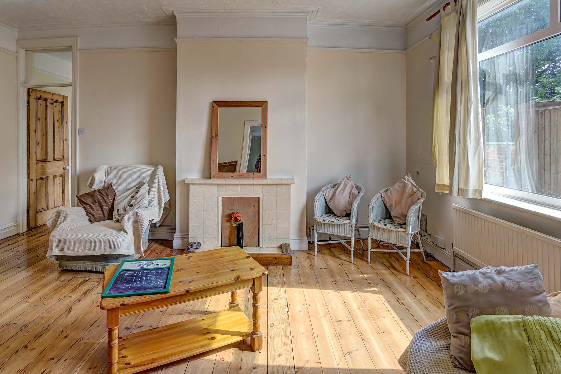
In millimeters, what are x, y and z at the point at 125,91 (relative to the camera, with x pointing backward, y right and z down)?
(-4352, -1959, -1203)

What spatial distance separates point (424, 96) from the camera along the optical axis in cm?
387

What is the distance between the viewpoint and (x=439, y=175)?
3.26 metres

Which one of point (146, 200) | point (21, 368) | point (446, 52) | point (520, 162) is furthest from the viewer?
point (146, 200)

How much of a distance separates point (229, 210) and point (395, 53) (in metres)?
2.84

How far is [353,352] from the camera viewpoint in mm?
2039

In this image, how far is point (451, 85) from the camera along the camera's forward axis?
2.95 metres

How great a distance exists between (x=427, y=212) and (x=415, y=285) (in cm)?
116

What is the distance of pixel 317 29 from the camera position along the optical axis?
4.25m

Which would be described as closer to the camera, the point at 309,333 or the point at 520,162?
the point at 309,333

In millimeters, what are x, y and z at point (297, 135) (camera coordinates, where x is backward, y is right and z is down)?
(-3986, 193, -597)

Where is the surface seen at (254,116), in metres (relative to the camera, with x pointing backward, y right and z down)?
(-3.95, -0.30, -0.81)

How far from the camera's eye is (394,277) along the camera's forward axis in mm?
3223

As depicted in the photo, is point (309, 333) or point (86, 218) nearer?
point (309, 333)

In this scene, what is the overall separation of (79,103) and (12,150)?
110 cm

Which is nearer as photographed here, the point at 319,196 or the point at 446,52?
the point at 446,52

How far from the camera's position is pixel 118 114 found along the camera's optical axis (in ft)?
14.3

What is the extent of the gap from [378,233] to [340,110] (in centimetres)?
169

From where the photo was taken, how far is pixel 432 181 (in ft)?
12.3

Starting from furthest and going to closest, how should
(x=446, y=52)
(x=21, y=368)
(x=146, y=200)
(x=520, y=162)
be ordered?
1. (x=146, y=200)
2. (x=446, y=52)
3. (x=520, y=162)
4. (x=21, y=368)

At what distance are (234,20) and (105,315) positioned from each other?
10.7ft

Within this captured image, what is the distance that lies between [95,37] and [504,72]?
4.50m

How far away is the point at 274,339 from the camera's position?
2176 millimetres
